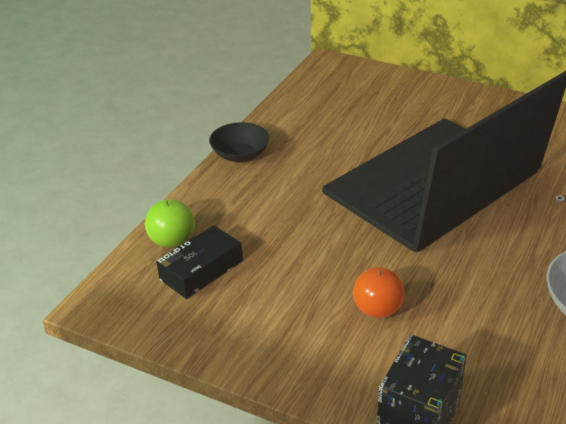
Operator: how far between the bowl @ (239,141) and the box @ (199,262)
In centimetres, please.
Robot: 36 cm
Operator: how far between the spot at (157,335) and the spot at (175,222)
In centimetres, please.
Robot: 18 cm
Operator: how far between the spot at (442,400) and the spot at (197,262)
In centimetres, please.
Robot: 43 cm
